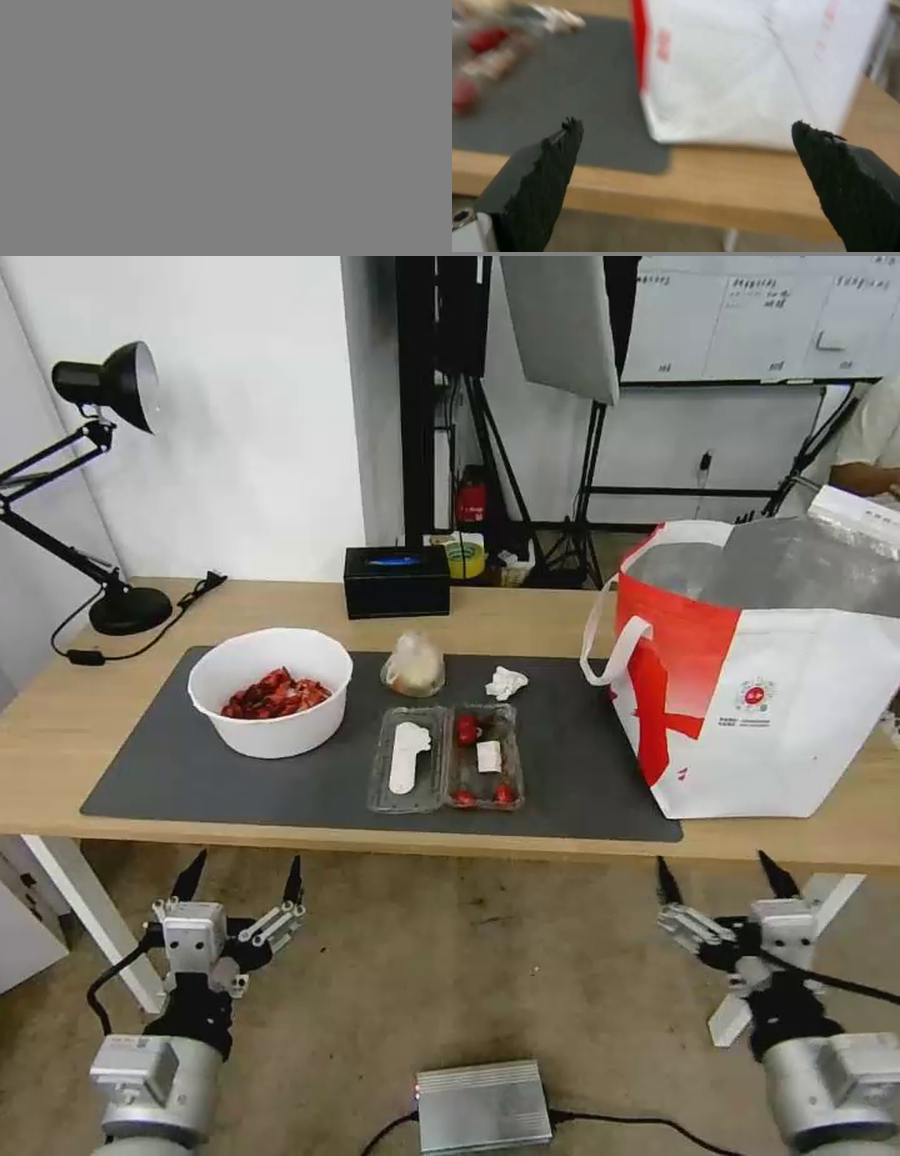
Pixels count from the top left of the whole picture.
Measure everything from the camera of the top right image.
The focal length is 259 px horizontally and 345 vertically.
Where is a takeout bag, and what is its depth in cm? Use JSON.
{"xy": [758, 39], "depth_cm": 23.5}
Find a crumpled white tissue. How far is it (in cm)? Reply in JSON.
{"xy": [558, 18], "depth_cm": 46.6}
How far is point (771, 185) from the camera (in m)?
0.262
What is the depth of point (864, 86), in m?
0.444
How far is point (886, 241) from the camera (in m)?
0.077
